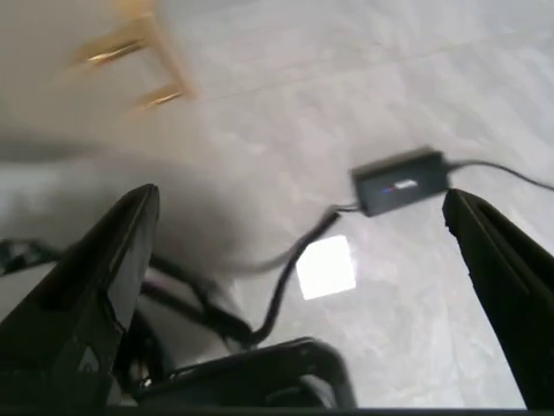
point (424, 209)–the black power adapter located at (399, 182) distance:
101 mm.
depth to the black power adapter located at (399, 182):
887 mm.
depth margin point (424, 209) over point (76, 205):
122 mm.
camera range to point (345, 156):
872 mm.
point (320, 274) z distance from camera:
921 mm.
